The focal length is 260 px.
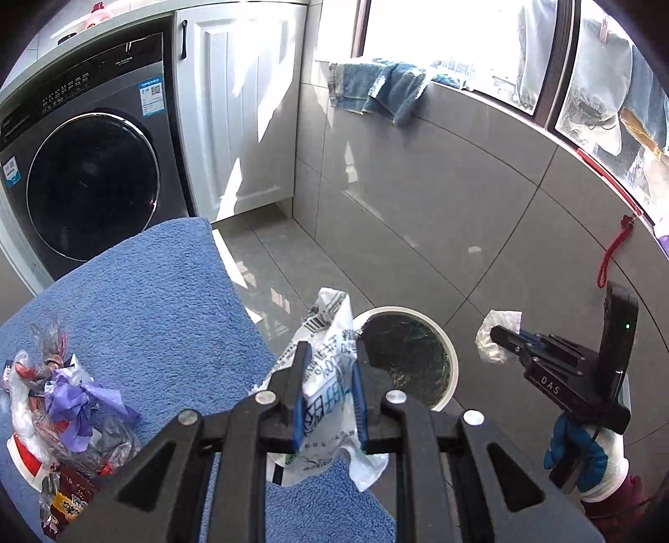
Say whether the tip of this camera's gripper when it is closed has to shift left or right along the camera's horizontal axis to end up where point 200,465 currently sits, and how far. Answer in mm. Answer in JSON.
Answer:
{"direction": "left", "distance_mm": 36}

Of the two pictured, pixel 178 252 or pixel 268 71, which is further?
pixel 268 71

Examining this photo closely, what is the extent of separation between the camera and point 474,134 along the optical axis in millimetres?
349

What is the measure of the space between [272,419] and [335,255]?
0.89m

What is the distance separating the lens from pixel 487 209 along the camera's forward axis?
39.9 cm

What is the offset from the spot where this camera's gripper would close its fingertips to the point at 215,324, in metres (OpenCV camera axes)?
(-0.116, 0.009, 0.109)

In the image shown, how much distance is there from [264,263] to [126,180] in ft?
1.91

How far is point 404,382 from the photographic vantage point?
0.60 meters

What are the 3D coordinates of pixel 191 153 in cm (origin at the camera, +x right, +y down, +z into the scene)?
(-43.6, -39.9, 64.2)

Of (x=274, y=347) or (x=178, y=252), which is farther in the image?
(x=274, y=347)

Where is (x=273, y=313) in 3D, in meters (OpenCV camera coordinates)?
(-0.185, 0.102, 0.809)

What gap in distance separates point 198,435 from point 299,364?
4.7 centimetres

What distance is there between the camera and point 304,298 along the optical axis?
86.0 centimetres

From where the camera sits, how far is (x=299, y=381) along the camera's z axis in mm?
84

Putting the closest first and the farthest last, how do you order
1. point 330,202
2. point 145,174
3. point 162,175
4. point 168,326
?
point 168,326
point 145,174
point 162,175
point 330,202

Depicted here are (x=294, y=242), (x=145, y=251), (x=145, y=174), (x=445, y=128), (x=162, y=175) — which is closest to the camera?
(x=145, y=251)

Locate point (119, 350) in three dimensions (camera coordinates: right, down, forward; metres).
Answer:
(-0.227, 0.074, 0.199)

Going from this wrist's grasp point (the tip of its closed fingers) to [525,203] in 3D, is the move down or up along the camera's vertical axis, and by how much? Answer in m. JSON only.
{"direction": "up", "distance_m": 0.166}

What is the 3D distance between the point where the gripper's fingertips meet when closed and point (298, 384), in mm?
50

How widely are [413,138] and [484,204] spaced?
20.4cm

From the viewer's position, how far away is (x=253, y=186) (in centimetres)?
88.5

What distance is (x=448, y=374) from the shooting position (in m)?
0.45

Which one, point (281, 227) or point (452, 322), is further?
point (281, 227)

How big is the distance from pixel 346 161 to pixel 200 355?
64.4 cm

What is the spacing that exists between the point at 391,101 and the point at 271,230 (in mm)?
752

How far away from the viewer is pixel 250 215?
3.666ft

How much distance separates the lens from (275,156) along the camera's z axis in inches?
33.12
